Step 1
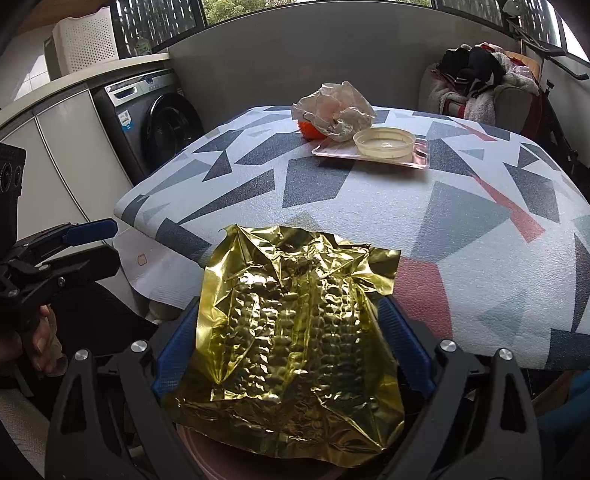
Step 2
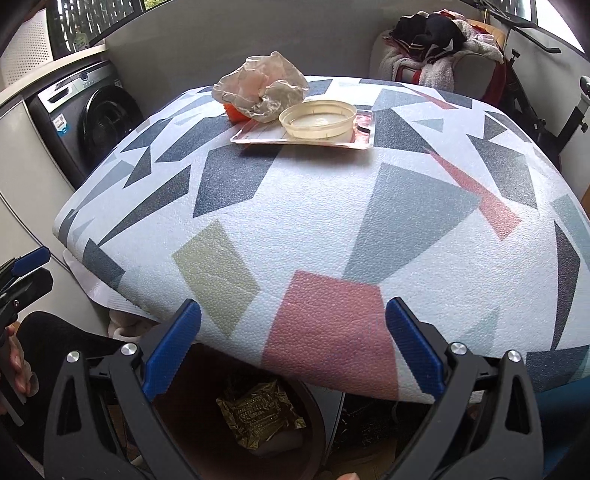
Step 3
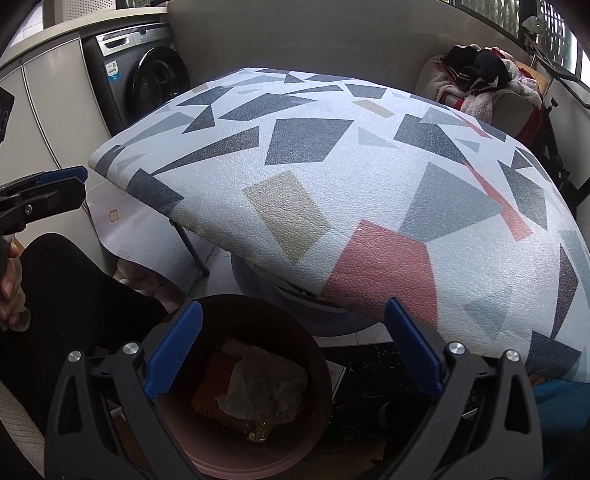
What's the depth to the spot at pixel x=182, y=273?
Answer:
Approx. 24.7 in
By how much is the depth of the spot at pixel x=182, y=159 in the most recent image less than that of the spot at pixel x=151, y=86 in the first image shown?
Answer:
18.4 in
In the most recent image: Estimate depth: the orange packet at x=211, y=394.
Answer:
Approx. 12.5 in
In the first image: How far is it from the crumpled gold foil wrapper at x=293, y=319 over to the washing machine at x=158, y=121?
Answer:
Approx. 43.4 in
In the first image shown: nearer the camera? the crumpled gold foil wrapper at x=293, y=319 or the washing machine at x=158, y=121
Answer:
The crumpled gold foil wrapper
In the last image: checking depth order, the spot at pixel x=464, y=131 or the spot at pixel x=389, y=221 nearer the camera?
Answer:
The spot at pixel x=389, y=221
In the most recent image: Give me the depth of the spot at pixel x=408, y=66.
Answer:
Approx. 34.7 in
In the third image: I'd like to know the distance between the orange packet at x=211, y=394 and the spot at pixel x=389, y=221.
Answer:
Approx. 15.3 in
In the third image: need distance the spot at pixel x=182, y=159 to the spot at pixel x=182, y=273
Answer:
Approx. 18.7 in
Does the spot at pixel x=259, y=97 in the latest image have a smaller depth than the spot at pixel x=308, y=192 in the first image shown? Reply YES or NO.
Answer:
NO
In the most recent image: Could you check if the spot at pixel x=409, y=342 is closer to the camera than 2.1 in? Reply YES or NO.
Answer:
NO
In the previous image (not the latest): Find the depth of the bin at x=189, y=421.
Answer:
Approx. 10.9 in
